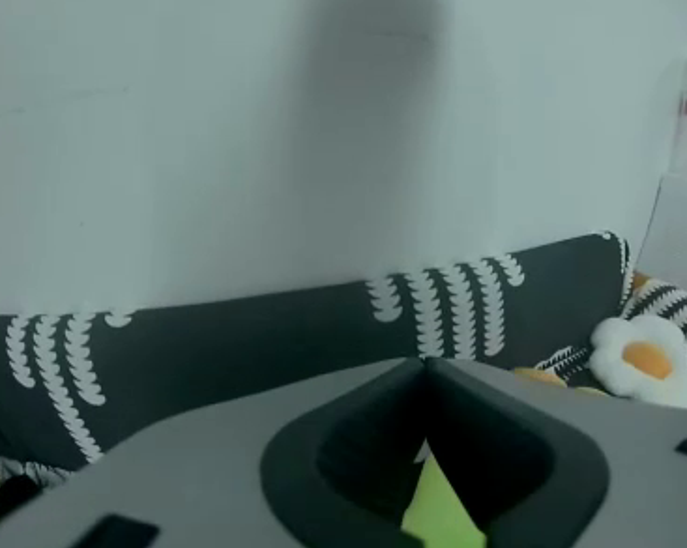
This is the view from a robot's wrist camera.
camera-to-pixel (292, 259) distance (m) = 0.428
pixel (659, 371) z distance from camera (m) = 0.389
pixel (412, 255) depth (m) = 0.470
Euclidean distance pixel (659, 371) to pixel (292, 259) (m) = 0.798
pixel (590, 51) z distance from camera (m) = 0.330
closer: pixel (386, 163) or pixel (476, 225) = pixel (386, 163)
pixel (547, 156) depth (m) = 0.435
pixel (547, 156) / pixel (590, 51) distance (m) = 0.274
